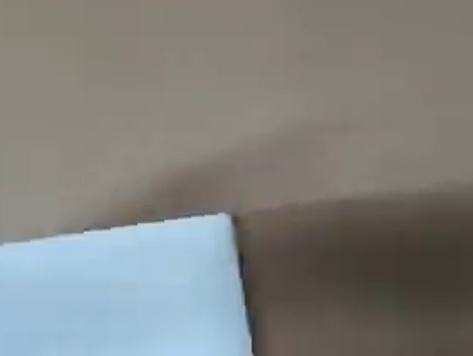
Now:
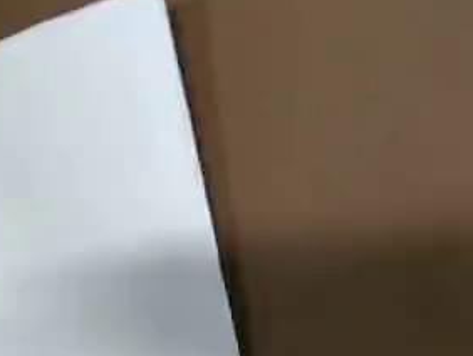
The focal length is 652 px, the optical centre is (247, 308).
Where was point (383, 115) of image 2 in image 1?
[338, 303]
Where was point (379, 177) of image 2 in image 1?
[337, 338]
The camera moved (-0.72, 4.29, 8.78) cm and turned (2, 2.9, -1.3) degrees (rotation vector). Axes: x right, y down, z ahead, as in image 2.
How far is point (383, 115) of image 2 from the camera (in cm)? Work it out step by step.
Same point in image 1: (338, 303)
Lens distortion: small
Corrected for the turn = (338, 303) rotated by (-2, -2.9, 1.3) degrees = (304, 327)
Disparity in y = 327 - 115 = 212 px
Pixels from centre = 327 - 308 = 19 px
Depth = (focal length * move down - pixels from centre * move ahead) / disparity = (652 * 4.29 - 19 * 8.78) / 212 = (2797.08 - 166.82) / 212 = 2630.26 / 212 = 12.4 cm
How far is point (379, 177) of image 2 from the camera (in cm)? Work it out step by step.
Same point in image 1: (337, 338)
Lens distortion: small
Corrected for the turn = (337, 338) rotated by (-2, -2.9, 1.3) degrees = (303, 362)
Disparity in y = 362 - 177 = 185 px
Pixels from centre = 362 - 308 = 54 px
Depth = (focal length * move down - pixels from centre * move ahead) / disparity = (652 * 4.29 - 54 * 8.78) / 185 = (2797.08 - 474.12) / 185 = 2322.96 / 185 = 12.6 cm
